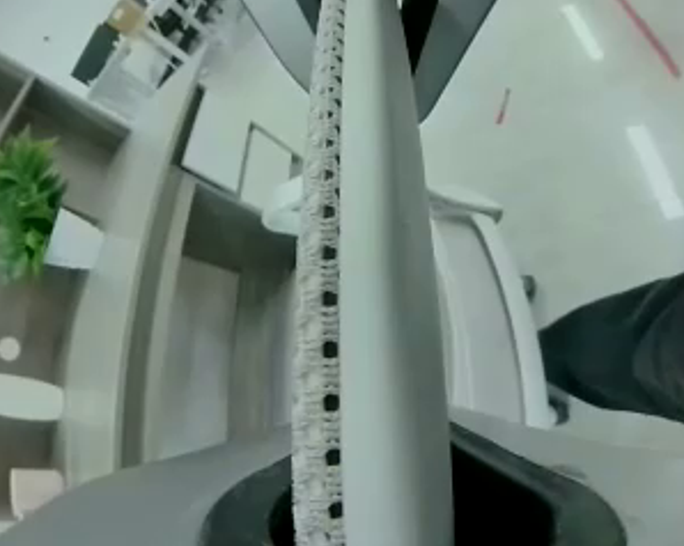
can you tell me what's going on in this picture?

it's a wide-angle indoor view with a pale bar and a white holey strip running down the middle, shelves and a green plant on the left, and a person's dark-clothed leg on the right over a shiny floor.

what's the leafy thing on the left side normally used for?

decorating a room

Say whether the spot at pixel (x=115, y=104) is located less than 100cm from the camera that shot this.

Nope.

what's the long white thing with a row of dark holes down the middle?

it looks like a textured, woven-looking strip with evenly spaced holes, but i can't tell exactly what it's for.

camera to the point at (x=372, y=225) distance pls
Reply in plain English.

Somewhere near 7cm.

